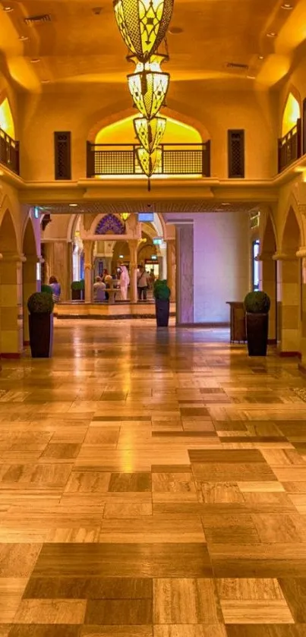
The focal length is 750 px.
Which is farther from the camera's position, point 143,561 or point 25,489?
point 25,489

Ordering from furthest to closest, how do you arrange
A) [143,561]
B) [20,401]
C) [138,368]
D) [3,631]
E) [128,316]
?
1. [128,316]
2. [138,368]
3. [20,401]
4. [143,561]
5. [3,631]

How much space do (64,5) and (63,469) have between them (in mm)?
6246

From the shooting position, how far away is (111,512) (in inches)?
172

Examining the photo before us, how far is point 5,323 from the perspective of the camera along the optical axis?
13242 millimetres

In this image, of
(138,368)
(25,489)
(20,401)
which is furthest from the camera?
(138,368)

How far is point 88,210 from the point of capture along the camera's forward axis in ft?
52.0

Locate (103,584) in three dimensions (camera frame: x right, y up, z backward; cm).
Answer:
(-22, -118, -331)

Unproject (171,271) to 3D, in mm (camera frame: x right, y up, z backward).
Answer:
(784, 2026, -32156)

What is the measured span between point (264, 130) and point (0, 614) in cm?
1153

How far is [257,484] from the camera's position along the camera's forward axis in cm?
489

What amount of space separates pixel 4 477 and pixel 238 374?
5.84 m

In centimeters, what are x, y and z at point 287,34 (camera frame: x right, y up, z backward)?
(179, 379, -998)

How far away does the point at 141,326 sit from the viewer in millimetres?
22047

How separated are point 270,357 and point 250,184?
311 cm

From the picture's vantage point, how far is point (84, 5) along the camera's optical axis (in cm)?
916

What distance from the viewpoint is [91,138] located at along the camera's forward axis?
13.3 m

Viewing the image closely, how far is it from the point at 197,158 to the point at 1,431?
8.14 metres

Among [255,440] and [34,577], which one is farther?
[255,440]

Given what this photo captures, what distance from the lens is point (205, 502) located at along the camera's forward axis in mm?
4543

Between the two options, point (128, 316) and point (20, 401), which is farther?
point (128, 316)

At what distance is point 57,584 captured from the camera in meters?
3.30

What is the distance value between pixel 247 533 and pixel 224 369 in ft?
23.8
